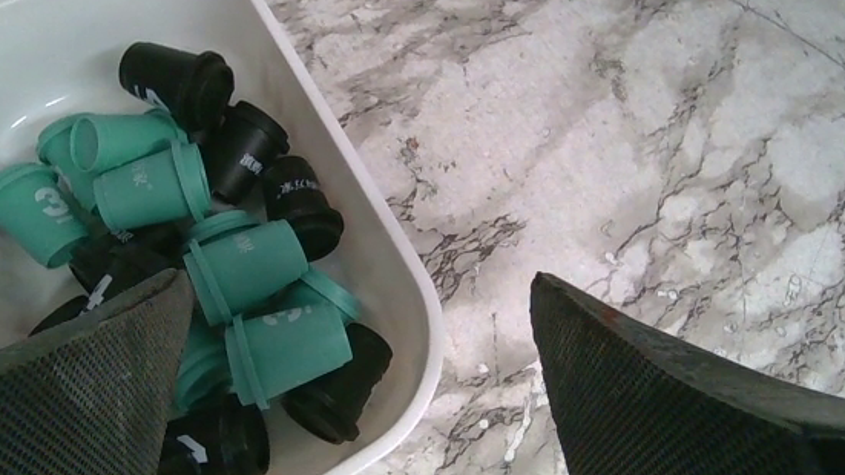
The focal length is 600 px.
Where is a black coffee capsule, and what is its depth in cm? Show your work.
Location: (325, 405)
Endpoints: (308, 429), (387, 343)
Span in pixels = √((387 − 308)² + (429 − 343)²) = 117 px
Real span ≈ 4.6 cm
Distance from the camera = focal length × real span / span in pixels = 600 × 4.6 / 117 = 23.6 cm
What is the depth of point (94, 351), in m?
0.099
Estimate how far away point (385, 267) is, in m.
0.247
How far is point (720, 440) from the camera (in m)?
0.070
